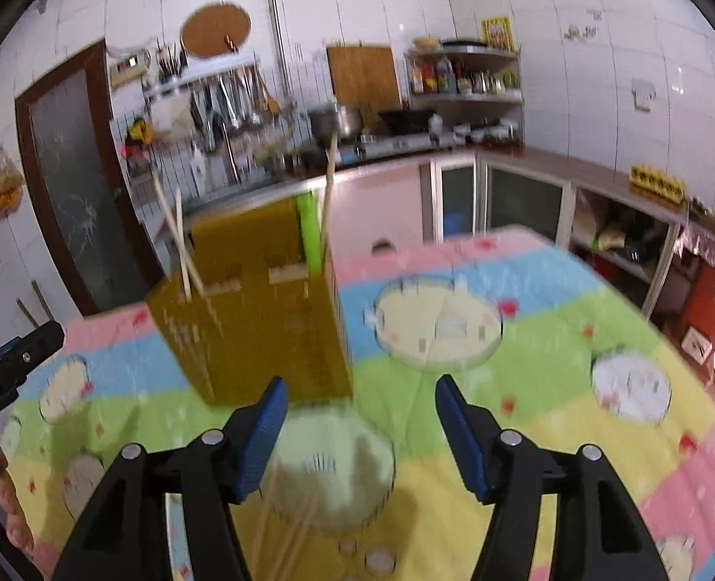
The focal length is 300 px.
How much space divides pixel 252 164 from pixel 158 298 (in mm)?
1383

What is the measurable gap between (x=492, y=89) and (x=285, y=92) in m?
1.204

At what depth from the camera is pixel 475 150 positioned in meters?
1.357

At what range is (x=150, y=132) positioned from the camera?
0.951 meters

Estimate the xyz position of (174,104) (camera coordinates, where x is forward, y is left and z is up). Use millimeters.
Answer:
(946, 822, 845)

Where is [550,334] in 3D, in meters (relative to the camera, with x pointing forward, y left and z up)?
(0.258, -0.200, -0.043)

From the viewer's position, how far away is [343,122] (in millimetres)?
1148

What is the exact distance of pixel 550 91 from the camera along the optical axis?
1.187m

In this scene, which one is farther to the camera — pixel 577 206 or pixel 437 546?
pixel 577 206

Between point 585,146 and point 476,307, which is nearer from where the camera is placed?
point 476,307

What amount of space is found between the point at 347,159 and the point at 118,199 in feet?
3.924

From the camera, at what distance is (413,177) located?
1305mm

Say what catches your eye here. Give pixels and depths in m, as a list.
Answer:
- holder (258, 322): 0.206 m

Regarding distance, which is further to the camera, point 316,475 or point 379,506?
point 316,475

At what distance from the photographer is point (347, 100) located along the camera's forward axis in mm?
1437

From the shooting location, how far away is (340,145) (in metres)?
1.176

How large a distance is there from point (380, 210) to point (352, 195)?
17.1cm

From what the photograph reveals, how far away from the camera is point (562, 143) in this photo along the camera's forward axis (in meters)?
1.306
